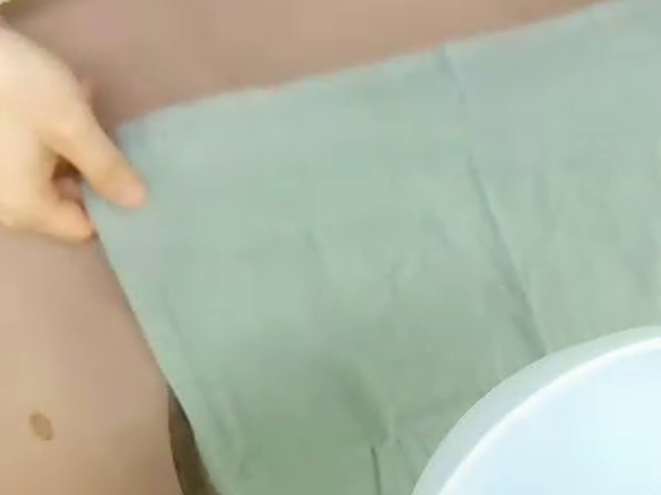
The camera sees the point at (399, 123) at a depth of 420 millimeters.
From the lens, the point at (134, 323) is about 419 millimeters away.
The segment joining the point at (147, 27) and the point at (375, 209) has a length of 168 millimeters.
The distance of the point at (134, 323) from the point at (622, 182) is about 286 millimeters.
Measured from the camera, the point at (375, 209) is 423 millimeters away.
From where the picture was taken, the point at (622, 182) is about 442 millimeters away.
